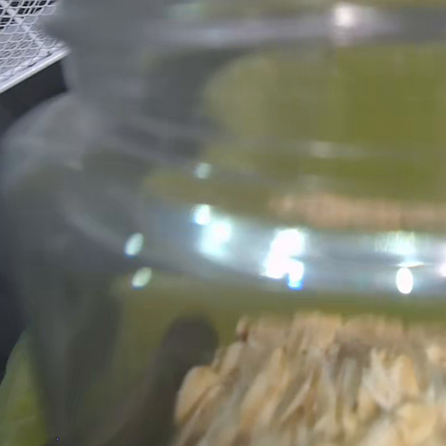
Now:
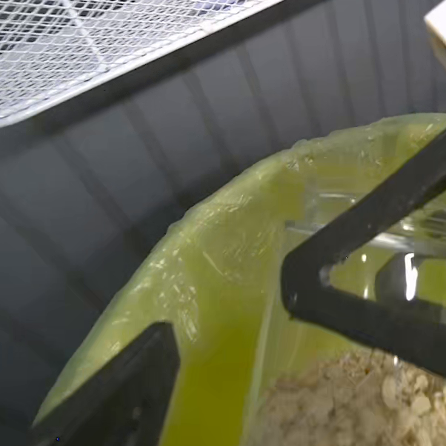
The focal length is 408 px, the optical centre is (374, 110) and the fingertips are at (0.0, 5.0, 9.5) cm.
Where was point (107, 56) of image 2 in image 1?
[46, 41]
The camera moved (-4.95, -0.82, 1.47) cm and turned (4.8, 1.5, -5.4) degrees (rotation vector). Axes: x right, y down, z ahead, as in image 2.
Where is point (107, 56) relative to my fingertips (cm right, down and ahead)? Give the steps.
Same point in image 1: (46, 41)
Lens distortion: small
Corrected for the turn = (46, 41) rotated by (-4.8, -1.5, 5.4) degrees = (39, 43)
Parallax in x = 39 − 107 = -68 px
Pixels from centre = 39 − 374 = -335 px
Depth = (focal length × move right − pixels from centre × move ahead) / parallax = (408 × (-4.95) − (-335) × 1.47) / (-68) = (-2019.6 − (-492.45)) / (-68) = -1527.15 / (-68) = 22.5 cm
Right of the camera ≈ -14.8 cm
Down from the camera ≈ -2.8 cm
Offset = (right, down, depth) − fingertips = (-14.8, -2.8, 22.5) − (0.0, 5.0, 9.5) = (-14.8, -7.8, 13.0) cm
Between the fingers? no
